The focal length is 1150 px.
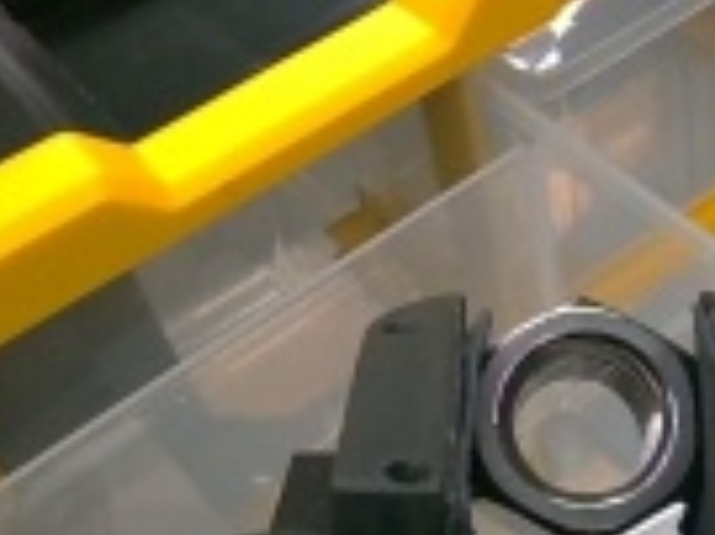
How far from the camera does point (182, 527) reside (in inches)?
7.33

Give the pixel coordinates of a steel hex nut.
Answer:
[590, 421]

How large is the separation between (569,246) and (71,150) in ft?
0.27

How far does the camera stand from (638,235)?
178 millimetres

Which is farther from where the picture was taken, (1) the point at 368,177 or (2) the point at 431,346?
(1) the point at 368,177

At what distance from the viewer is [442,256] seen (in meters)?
0.19

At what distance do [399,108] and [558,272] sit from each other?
0.139 feet

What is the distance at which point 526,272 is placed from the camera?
0.20 meters

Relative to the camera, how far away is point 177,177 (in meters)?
0.18

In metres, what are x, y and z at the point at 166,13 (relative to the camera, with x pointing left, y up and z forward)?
(0.034, 0.046, 0.215)

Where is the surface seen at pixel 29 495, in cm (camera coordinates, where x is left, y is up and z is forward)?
(4.7, -3.3, 16.8)

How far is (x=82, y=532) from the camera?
0.18m

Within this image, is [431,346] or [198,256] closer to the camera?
[431,346]

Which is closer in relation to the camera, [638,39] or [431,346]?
[431,346]

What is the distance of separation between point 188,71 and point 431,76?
0.138 feet

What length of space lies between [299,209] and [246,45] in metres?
0.03

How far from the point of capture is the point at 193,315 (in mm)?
197

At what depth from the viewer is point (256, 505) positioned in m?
0.19
